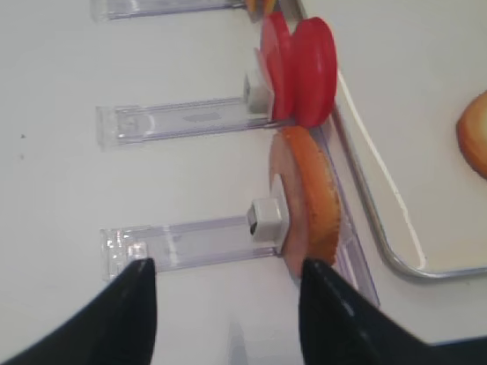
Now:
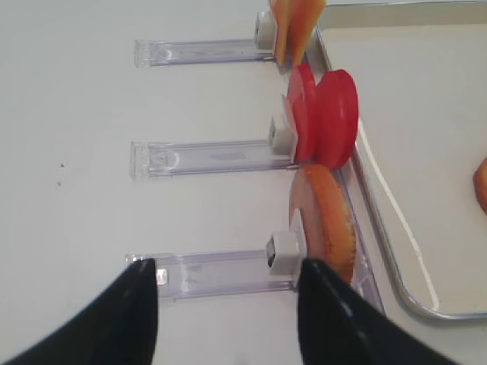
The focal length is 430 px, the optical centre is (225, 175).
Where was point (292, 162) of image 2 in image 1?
[270, 121]
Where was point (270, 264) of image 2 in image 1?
[253, 232]
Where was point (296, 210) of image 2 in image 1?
[276, 175]
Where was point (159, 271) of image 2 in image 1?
[137, 245]
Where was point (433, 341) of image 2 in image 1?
[418, 298]
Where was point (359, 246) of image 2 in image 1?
[343, 208]
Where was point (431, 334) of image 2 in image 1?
[417, 291]
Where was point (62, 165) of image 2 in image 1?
[22, 136]
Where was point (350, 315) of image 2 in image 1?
on the gripper
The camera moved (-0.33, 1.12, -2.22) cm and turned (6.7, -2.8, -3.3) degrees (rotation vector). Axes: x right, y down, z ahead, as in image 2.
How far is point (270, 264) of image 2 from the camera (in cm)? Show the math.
In image 1: (253, 232)
Lens distortion: small
Corrected for the turn = (253, 232) rotated by (-6.7, 2.8, 3.3) degrees = (270, 287)
Disparity in y = 287 - 264 = 23 px
Pixels from centre = 287 - 175 = 112 px
Depth = (focal length × move down - pixels from centre × move ahead) / disparity = (430 × 1.12 - 112 × (-2.22)) / 23 = (481.6 - (-248.64)) / 23 = 730.24 / 23 = 31.7 cm
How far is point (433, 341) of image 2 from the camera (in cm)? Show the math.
In image 1: (418, 298)
Lens distortion: small
Corrected for the turn = (418, 298) rotated by (-6.7, 2.8, 3.3) degrees = (444, 371)
Disparity in y = 371 - 341 = 30 px
Pixels from centre = 371 - 175 = 196 px
Depth = (focal length × move down - pixels from centre × move ahead) / disparity = (430 × 1.12 - 196 × (-2.22)) / 30 = (481.6 - (-435.12)) / 30 = 916.72 / 30 = 30.6 cm
